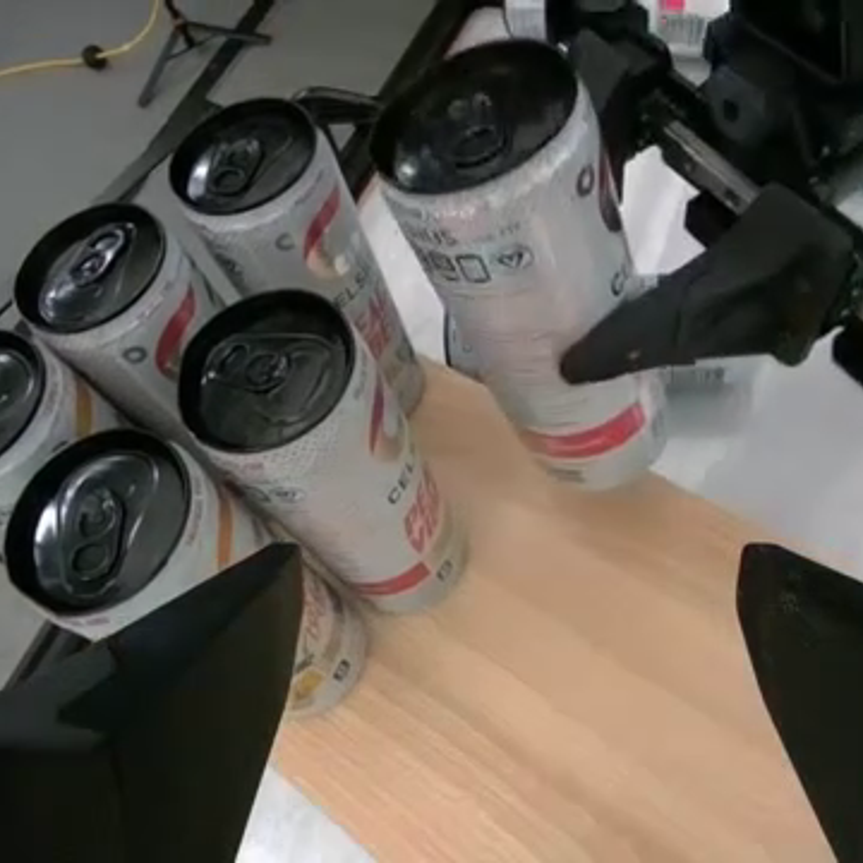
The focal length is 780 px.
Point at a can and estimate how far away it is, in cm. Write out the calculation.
Pixel: (288, 408)
Edges: (253, 499), (401, 415)
Apparent size = √((401 − 253)² + (499 − 415)²) = 170 px
True size ≈ 5.0 cm
Distance from the camera = focal length × true size / apparent size = 780 × 5.0 / 170 = 22.9 cm
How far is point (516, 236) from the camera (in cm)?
18.8
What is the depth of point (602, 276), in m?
0.207
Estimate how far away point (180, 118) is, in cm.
193.7
